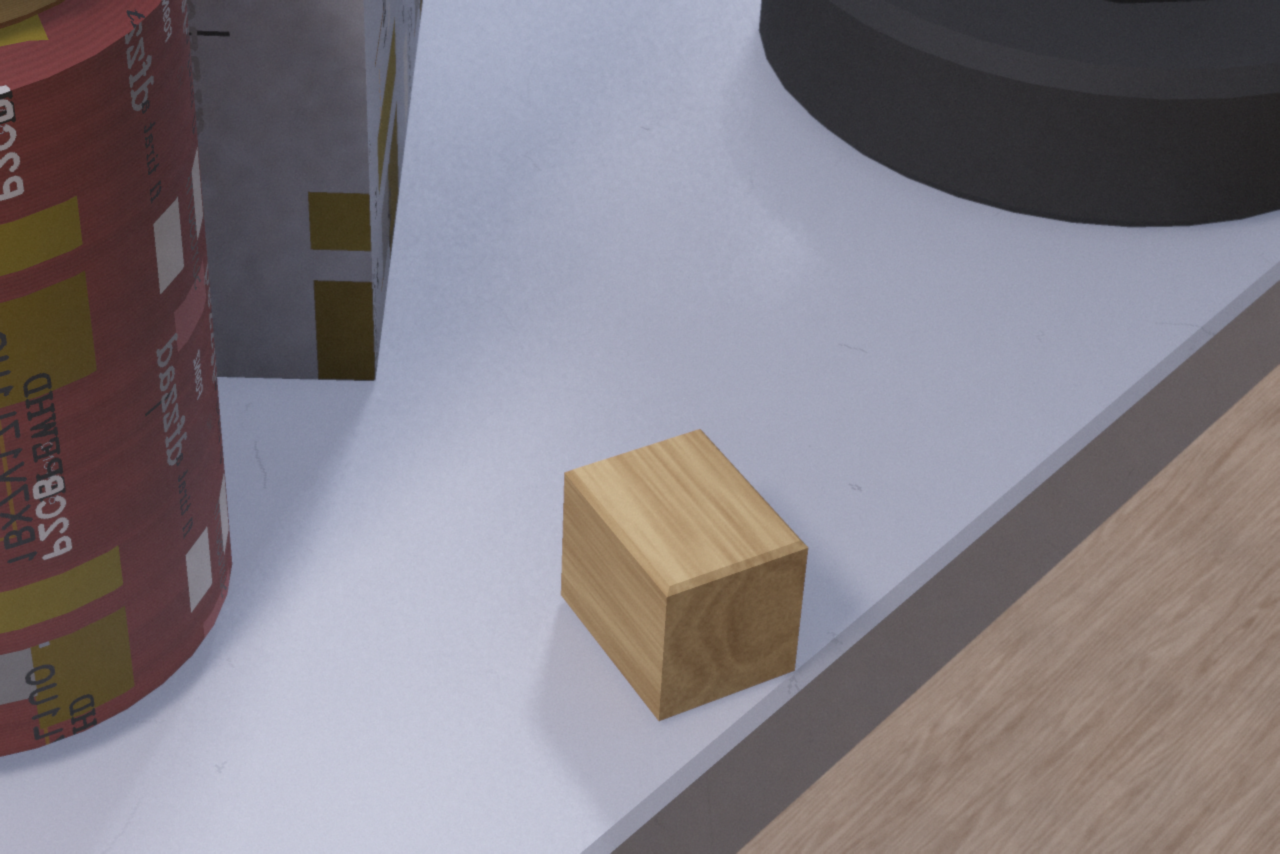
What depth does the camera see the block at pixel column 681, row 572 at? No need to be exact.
~0.35 m
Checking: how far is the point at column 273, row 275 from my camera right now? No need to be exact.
~0.41 m
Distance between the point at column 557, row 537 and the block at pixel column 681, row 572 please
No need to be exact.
~0.05 m
